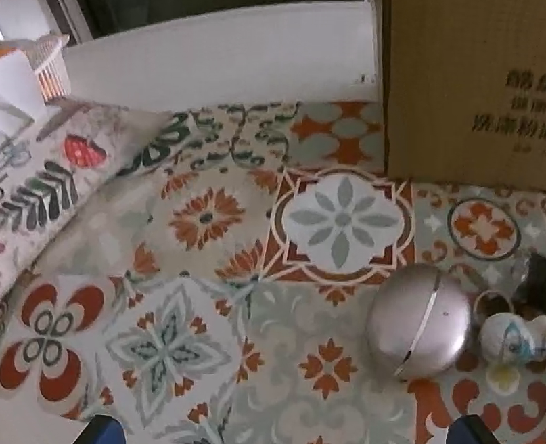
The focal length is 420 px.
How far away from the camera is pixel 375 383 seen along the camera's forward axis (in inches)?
7.65

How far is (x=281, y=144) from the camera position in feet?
1.098

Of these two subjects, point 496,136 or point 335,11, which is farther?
point 335,11

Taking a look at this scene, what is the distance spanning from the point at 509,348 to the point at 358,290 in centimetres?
9.2

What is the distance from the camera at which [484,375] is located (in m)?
0.185

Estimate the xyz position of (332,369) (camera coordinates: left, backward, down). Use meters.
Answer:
(-0.031, -0.203, 0.076)

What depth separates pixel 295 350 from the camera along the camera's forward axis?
21.4cm

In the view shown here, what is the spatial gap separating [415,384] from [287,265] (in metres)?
0.104

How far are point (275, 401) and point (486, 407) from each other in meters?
0.110

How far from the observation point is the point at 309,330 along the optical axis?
0.221m

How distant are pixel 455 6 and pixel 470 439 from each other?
0.636ft

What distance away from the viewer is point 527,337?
6.68 inches

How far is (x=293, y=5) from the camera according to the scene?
22.56 inches

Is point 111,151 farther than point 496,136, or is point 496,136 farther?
point 111,151

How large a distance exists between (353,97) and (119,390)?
30.8cm

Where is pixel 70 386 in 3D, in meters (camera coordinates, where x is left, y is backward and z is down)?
(0.128, -0.221, 0.096)

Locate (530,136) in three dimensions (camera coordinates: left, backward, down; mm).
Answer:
(-160, -224, -62)

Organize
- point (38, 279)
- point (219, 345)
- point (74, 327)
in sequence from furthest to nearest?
point (38, 279) → point (74, 327) → point (219, 345)

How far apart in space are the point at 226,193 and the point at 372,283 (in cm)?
12.9

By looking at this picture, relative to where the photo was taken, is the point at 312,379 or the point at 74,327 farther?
the point at 74,327

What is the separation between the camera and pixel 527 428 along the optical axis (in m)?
0.161

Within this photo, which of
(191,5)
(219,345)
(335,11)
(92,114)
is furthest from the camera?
(191,5)

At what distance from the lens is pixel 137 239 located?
293mm
